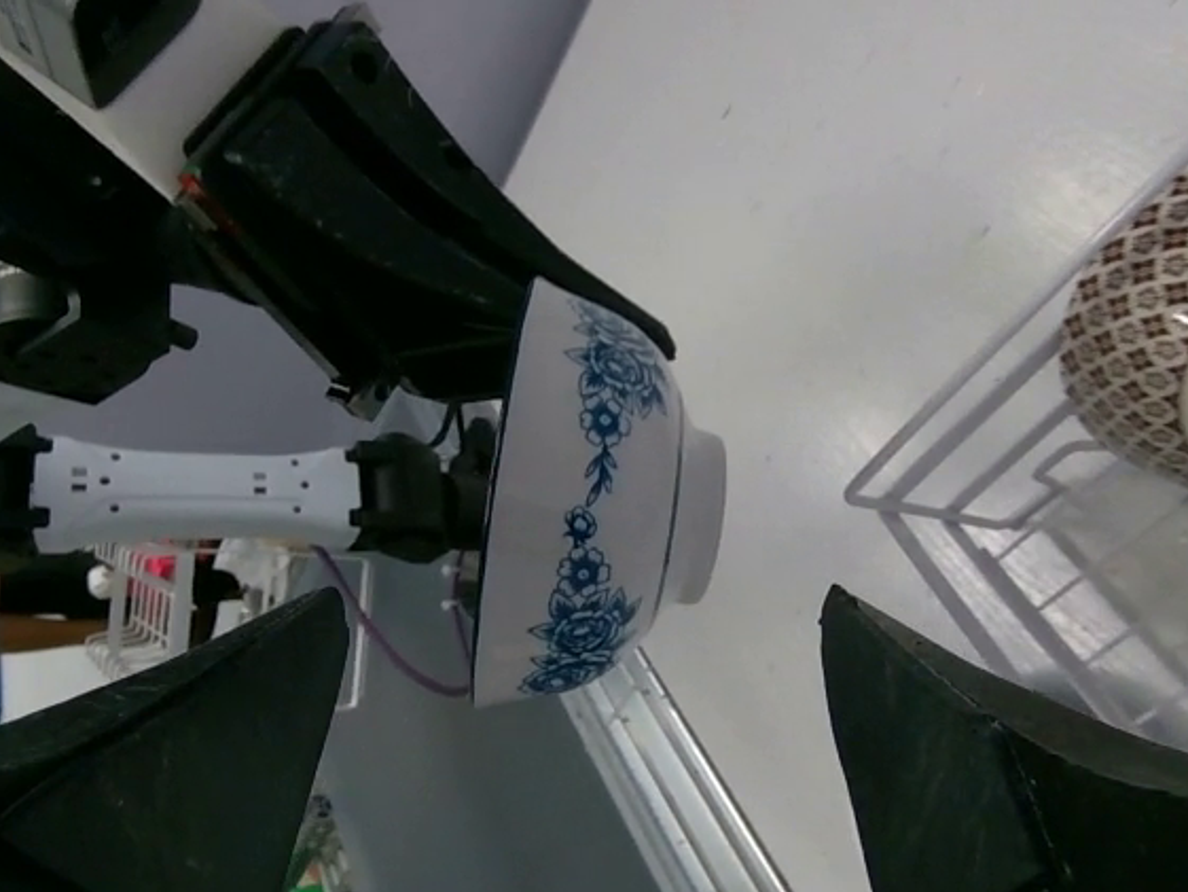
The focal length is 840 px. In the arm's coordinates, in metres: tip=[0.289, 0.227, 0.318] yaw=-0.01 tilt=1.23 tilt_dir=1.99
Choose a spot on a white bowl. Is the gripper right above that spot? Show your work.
White bowl: pixel (604, 524)
Spot straight below the gripper: (1166, 620)
Gap right in the picture ≈ -0.023 m
Gap up in the picture ≈ 0.019 m
Picture right, in the arm's axes = (cos(yaw), sin(yaw)) = (cos(-0.01), sin(-0.01)) = (1.000, -0.010)
Picture up, in the arm's axes = (-sin(yaw), cos(yaw)) = (0.010, 1.000)
Move = gap right × picture right + gap up × picture up = -0.023 × (1.000, -0.010) + 0.019 × (0.010, 1.000) = (-0.023, 0.019) m
New position = tip + move = (0.289, 0.227) + (-0.023, 0.019) = (0.266, 0.246) m
Length of the move = √((-0.023)² + 0.019²) = 0.030 m
Lined up (within 0.02 m)? 0.030 ≥ 0.02, so no
